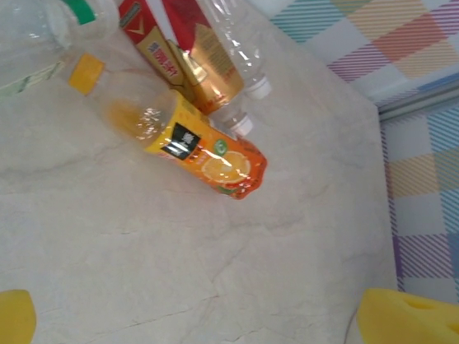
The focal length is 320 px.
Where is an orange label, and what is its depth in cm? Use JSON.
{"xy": [227, 162], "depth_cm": 31.1}
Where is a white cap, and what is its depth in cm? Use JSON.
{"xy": [262, 88], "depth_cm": 41.2}
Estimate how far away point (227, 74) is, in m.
0.326
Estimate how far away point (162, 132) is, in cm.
27.6
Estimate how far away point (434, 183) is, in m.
0.680
